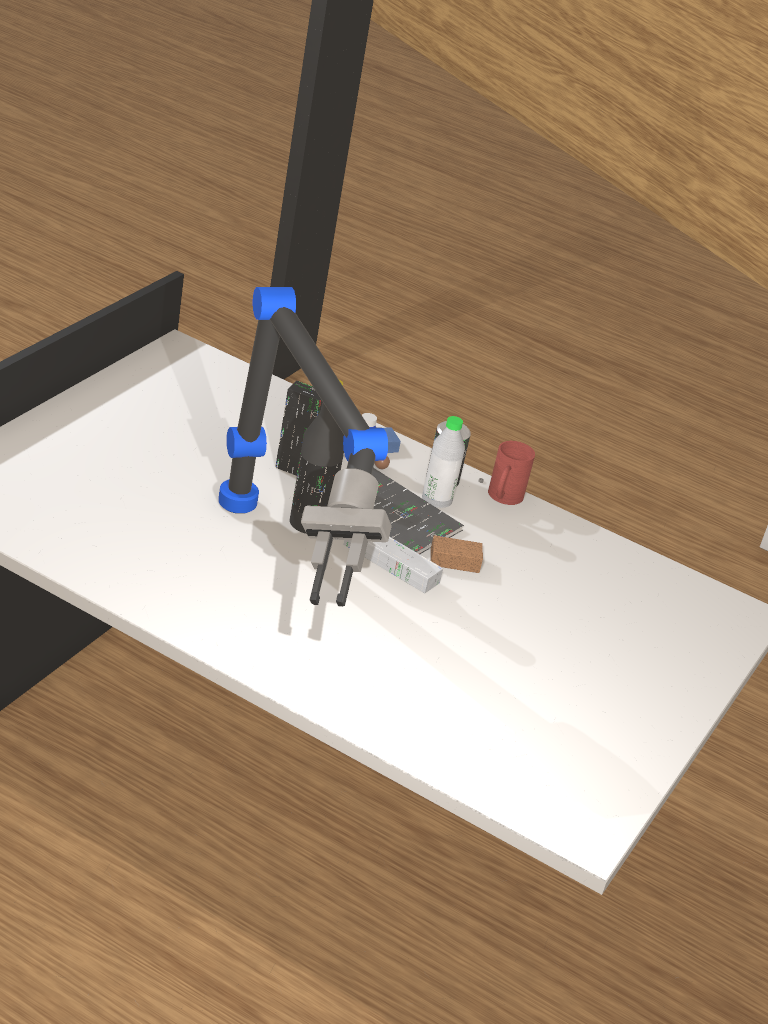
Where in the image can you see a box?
[456, 554]

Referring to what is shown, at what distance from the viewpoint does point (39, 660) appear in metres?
3.64

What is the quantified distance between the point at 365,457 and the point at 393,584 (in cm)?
31.5

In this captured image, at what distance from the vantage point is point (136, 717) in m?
3.64

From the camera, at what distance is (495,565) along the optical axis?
9.943 feet

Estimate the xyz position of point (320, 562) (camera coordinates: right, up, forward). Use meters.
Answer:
(-0.101, -0.080, 2.623)

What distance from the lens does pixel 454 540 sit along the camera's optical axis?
301.6 cm

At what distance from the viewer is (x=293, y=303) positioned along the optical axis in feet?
9.05

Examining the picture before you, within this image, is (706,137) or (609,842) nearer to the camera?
(609,842)

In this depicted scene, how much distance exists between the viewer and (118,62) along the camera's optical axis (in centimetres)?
678.6

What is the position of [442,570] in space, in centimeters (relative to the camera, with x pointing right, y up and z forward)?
(10.4, -10.4, 293.8)

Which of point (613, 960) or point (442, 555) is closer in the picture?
point (442, 555)

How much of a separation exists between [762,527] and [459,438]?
1.88 meters

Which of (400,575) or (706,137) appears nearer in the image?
(400,575)

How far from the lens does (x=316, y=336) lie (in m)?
5.00

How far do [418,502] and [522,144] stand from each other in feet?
13.10

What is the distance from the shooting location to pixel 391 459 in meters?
3.27

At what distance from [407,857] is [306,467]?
955 millimetres
